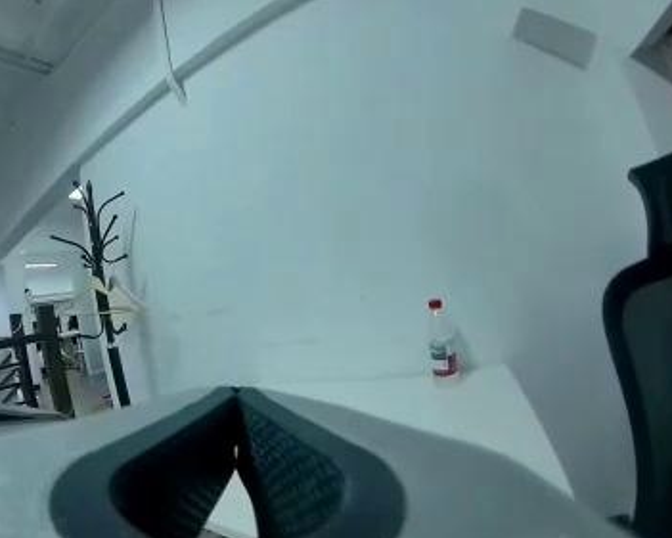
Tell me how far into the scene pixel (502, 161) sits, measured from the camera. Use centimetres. The depth is 80.0 centimetres.
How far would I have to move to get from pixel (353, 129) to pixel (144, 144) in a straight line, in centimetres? Close to 110.9 centimetres.
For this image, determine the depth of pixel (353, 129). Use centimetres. Pixel (353, 129) sits about 91.1 centimetres away.
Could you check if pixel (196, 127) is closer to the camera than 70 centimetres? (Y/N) N
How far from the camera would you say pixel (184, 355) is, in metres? Around 1.183 metres.
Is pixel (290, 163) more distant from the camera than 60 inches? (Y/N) N
